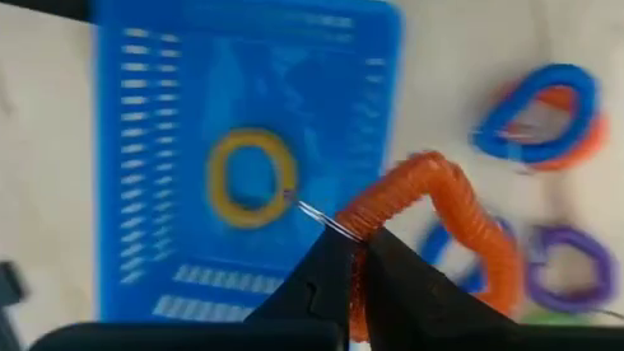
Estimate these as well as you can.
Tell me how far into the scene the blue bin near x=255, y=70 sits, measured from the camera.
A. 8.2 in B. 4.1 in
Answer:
A
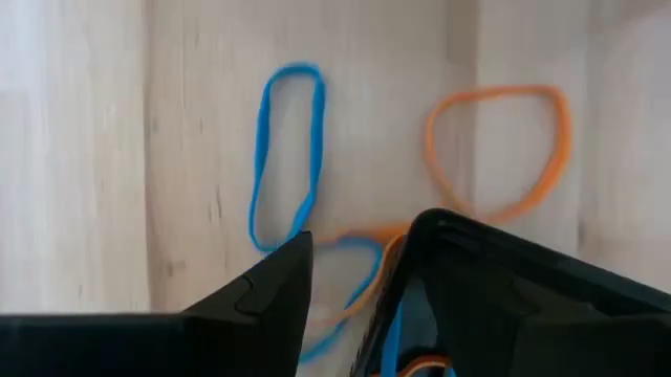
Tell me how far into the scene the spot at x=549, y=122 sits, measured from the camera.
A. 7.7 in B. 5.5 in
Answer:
B
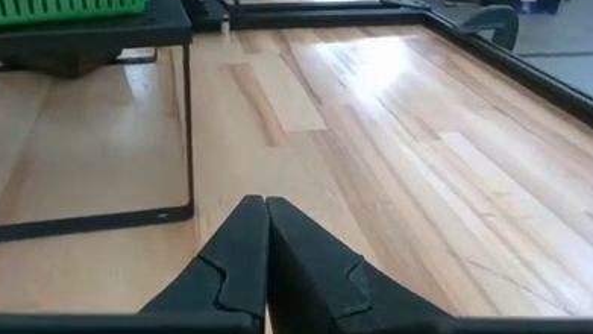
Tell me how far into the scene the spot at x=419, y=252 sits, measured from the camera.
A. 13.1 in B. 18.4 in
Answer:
A
